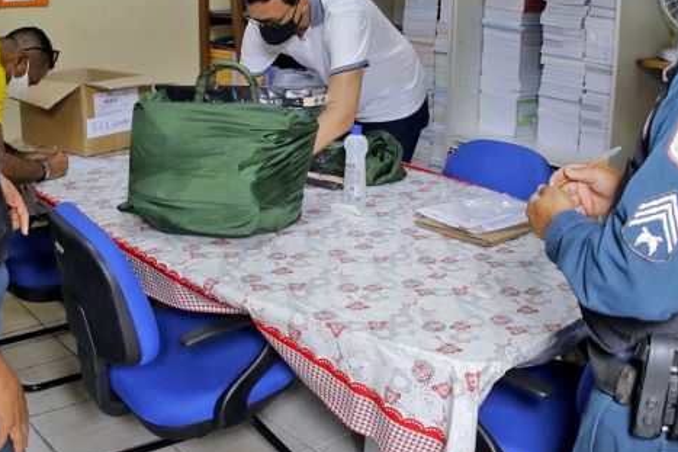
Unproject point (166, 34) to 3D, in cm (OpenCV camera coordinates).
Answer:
(-87, -96, 420)

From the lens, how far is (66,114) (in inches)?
114

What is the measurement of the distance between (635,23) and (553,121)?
52 cm

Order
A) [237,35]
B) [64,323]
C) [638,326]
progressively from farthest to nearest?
1. [237,35]
2. [64,323]
3. [638,326]

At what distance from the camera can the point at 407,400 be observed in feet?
5.23

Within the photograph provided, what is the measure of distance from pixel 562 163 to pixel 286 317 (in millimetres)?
2023

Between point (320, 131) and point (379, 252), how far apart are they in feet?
2.50

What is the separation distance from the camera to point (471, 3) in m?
3.57

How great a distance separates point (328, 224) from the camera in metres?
2.26

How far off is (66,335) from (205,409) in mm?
1584

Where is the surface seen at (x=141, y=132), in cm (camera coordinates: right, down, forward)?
(-49, -23, 209)

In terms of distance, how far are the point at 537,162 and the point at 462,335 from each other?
1.19m

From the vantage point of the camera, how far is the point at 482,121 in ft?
12.4

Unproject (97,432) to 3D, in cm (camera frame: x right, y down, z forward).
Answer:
(-74, 64, 262)

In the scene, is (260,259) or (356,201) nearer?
(260,259)

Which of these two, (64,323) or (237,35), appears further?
(237,35)

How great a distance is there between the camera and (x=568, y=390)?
191 centimetres

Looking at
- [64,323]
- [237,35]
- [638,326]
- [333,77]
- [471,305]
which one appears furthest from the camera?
[237,35]

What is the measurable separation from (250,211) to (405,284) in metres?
0.42

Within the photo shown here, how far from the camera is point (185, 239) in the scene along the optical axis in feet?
6.96

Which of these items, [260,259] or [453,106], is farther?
[453,106]

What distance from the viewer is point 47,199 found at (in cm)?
248

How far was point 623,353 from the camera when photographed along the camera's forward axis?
4.63ft
